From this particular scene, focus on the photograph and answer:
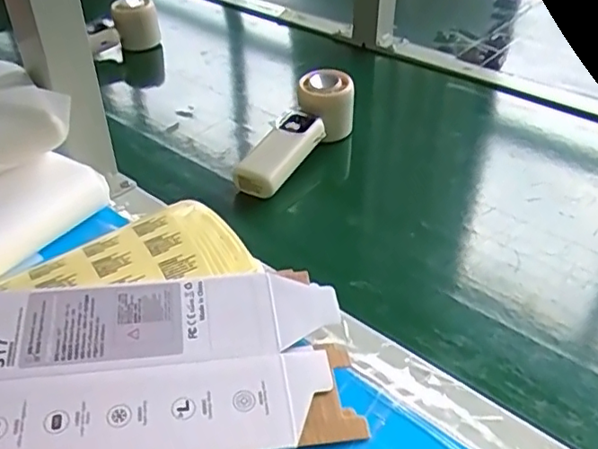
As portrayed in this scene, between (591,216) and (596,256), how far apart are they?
0.053 metres

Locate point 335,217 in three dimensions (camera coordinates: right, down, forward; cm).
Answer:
(3.6, -0.7, 59.9)

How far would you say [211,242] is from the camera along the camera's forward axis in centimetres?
42.7

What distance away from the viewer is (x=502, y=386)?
37.7cm

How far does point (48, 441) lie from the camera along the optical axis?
309 millimetres

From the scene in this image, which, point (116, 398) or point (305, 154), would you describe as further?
point (305, 154)

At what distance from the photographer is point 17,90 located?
456 millimetres

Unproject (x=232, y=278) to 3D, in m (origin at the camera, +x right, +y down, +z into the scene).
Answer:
(-0.044, 0.035, 0.392)

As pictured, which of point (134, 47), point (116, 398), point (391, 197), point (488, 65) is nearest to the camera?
point (116, 398)

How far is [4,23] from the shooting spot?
893 millimetres

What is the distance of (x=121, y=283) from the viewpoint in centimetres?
38.5

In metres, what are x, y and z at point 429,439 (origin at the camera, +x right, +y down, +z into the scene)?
(0.072, 0.118, 0.328)

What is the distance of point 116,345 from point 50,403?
0.155 ft

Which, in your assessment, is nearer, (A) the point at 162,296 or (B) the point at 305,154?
(A) the point at 162,296

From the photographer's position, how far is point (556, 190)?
55.2 cm

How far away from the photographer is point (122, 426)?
317 mm

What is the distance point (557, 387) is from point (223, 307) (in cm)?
21.6

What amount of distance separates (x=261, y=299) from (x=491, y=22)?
69.7 centimetres

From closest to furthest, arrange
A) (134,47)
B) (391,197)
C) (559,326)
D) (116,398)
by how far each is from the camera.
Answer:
(116,398)
(559,326)
(134,47)
(391,197)

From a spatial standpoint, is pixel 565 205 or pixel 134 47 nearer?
pixel 565 205

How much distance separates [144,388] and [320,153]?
0.328m

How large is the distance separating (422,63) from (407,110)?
0.085m

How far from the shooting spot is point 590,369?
389mm
